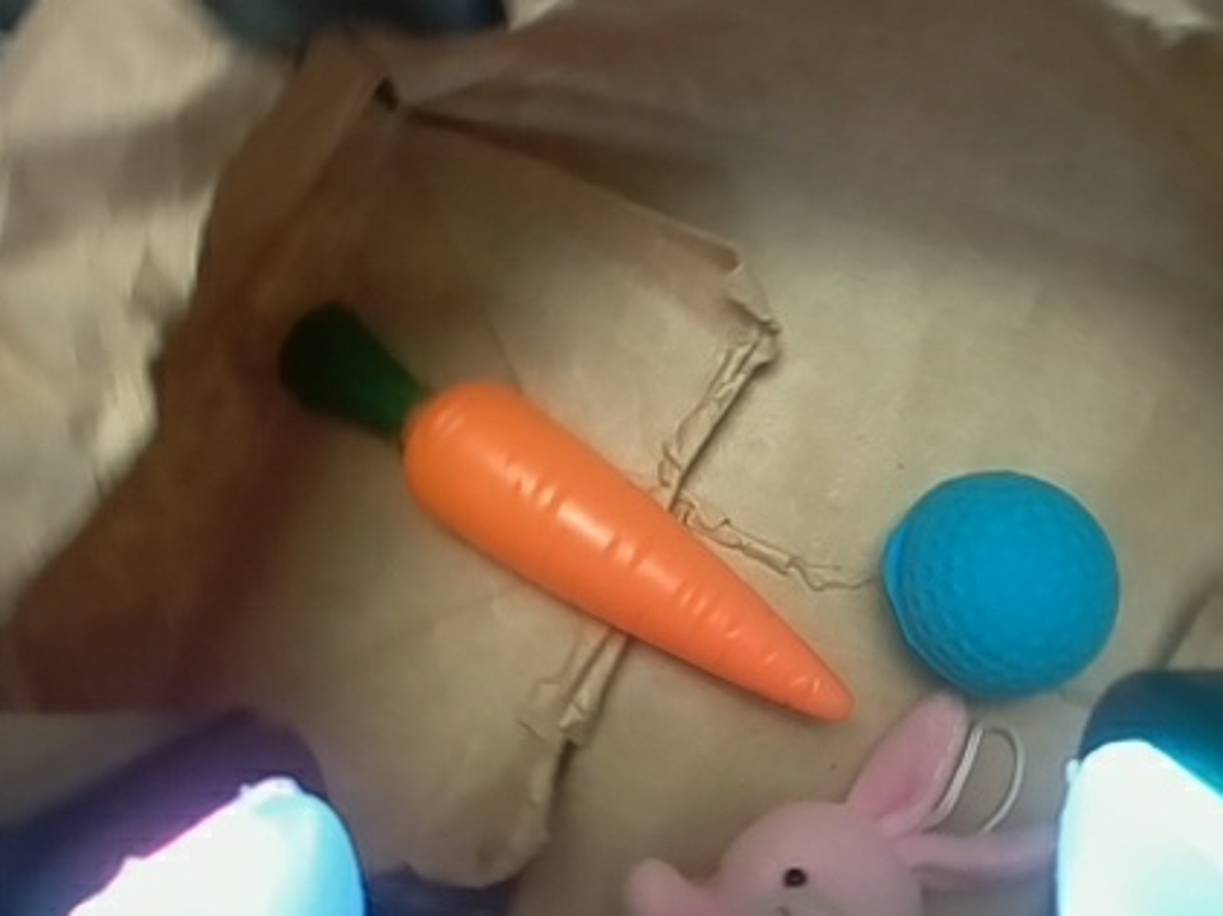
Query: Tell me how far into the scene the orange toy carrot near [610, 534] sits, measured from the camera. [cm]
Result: 17.2 cm
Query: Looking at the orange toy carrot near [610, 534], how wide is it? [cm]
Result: 2.6 cm
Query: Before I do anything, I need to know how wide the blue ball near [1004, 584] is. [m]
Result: 0.041 m
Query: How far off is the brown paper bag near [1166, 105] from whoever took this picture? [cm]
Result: 14.9 cm
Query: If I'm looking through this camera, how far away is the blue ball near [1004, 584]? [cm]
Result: 16.3 cm
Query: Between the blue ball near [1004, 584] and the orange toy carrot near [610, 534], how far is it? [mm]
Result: 69 mm
